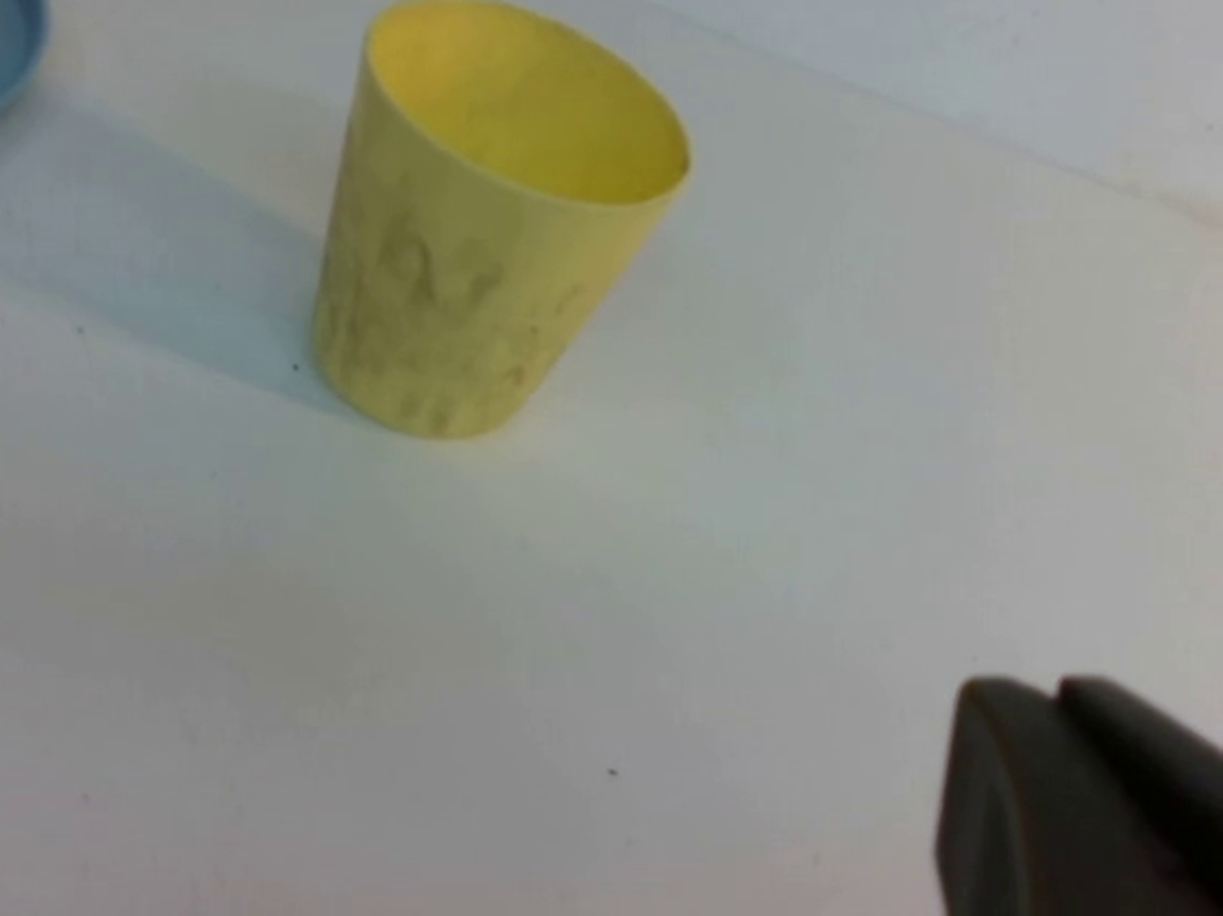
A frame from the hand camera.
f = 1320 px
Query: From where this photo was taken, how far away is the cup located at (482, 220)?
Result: approx. 27.1 cm
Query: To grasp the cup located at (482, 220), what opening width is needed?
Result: approx. 6.9 cm
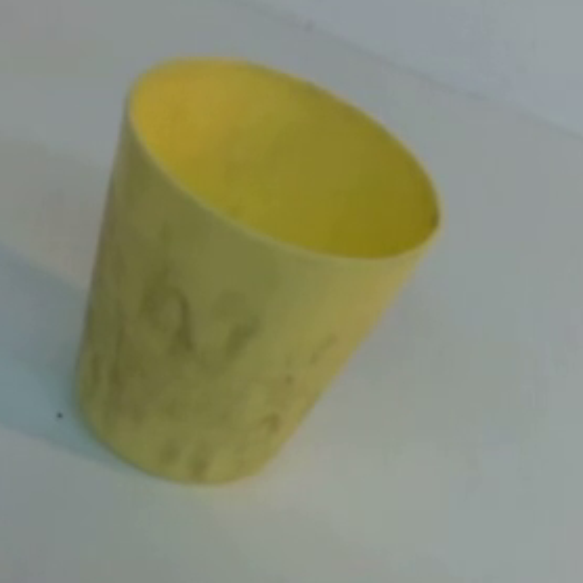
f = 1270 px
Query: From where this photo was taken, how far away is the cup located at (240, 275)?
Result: approx. 27.2 cm
